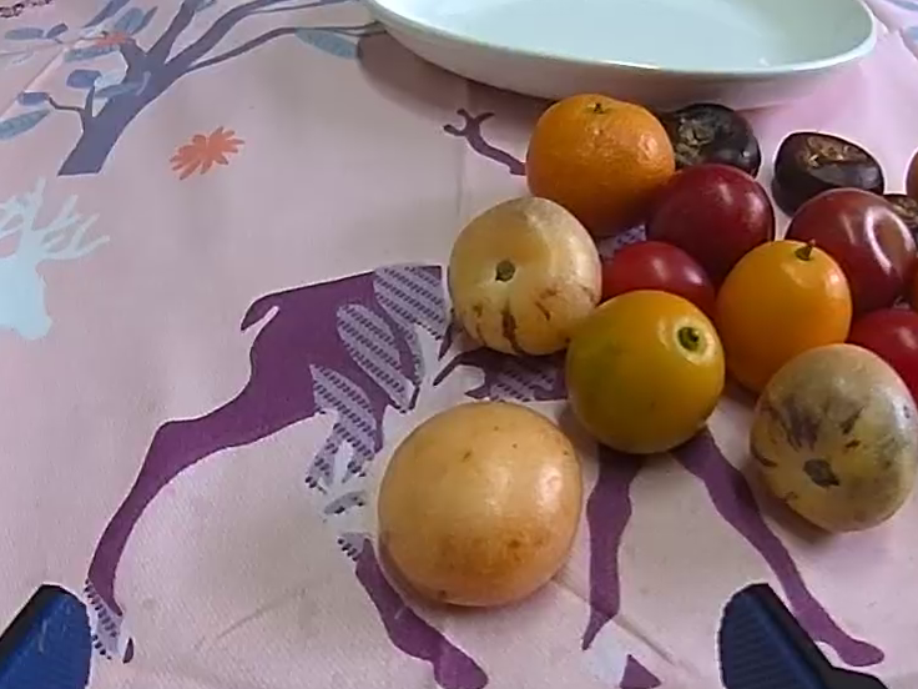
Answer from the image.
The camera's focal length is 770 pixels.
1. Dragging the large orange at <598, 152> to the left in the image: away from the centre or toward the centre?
toward the centre
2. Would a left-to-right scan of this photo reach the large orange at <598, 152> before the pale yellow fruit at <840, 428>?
yes
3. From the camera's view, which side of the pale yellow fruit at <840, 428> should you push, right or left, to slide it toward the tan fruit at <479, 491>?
right
